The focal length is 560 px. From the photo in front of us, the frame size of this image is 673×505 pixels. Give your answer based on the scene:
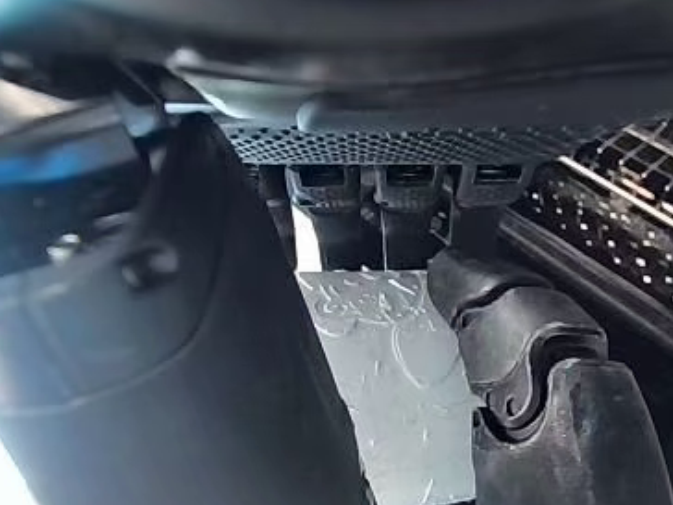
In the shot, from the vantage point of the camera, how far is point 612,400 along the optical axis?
8.2cm

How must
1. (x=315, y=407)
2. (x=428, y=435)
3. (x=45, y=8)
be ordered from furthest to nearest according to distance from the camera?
(x=428, y=435), (x=315, y=407), (x=45, y=8)

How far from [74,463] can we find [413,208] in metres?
0.085

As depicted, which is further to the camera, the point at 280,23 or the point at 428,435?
the point at 428,435

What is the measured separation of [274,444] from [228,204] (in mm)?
27

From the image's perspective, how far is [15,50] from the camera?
50 mm

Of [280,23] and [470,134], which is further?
[470,134]

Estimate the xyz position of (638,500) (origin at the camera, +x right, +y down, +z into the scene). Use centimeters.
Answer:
(4.4, 3.6, 8.0)

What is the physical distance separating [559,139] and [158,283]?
0.166 feet

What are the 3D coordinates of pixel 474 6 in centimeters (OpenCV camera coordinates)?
(1.1, -2.0, 4.6)

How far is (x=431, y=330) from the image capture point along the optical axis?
115 mm

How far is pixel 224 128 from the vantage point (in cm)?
6.2

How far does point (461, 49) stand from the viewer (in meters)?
0.048

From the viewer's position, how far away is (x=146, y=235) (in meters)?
0.051

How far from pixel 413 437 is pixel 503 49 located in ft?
0.253

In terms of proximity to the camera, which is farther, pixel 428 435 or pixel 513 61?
pixel 428 435

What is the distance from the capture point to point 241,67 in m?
0.050

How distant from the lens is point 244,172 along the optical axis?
2.47 inches

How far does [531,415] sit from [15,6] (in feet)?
0.276

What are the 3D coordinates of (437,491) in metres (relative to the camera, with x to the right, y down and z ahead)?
(0.019, 0.044, 0.102)

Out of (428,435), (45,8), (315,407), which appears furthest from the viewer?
(428,435)

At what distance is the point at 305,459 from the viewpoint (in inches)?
2.56

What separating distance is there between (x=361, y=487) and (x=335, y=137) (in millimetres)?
47
